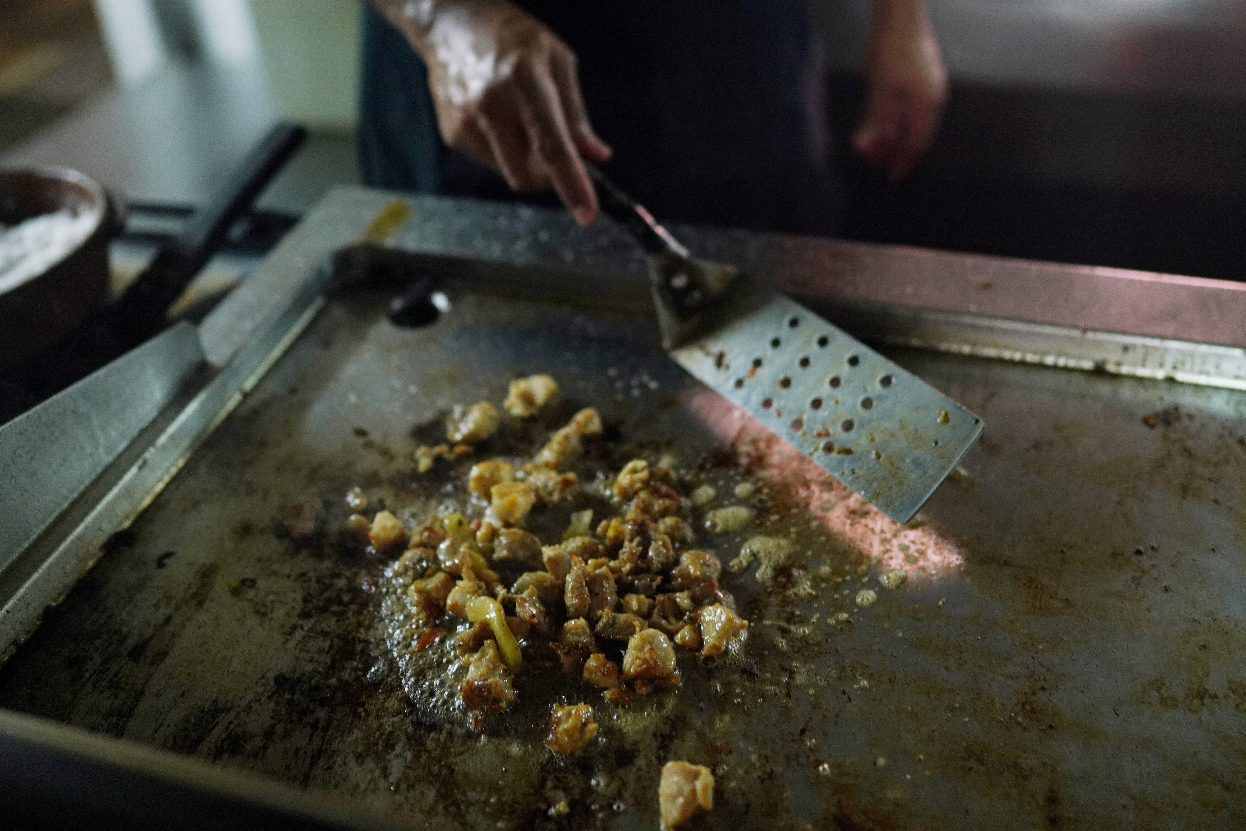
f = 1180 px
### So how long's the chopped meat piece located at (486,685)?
3.9 centimetres

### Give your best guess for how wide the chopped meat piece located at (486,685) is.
2.2 centimetres

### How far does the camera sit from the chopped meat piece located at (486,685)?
51.8 centimetres

